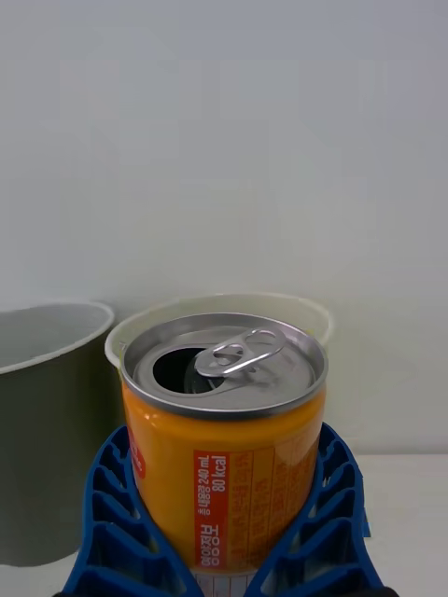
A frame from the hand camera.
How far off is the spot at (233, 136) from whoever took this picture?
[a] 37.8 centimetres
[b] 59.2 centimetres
a
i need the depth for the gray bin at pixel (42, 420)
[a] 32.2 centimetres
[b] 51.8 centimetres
a
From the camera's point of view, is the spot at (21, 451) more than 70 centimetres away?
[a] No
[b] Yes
a
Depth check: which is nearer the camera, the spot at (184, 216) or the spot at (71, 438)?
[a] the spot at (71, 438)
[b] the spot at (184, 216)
a
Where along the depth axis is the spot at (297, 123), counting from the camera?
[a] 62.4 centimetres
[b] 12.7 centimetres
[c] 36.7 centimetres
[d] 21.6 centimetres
c
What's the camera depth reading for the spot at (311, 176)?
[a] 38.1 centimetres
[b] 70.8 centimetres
a
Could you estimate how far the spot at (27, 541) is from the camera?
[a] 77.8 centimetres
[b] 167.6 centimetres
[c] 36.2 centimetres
c
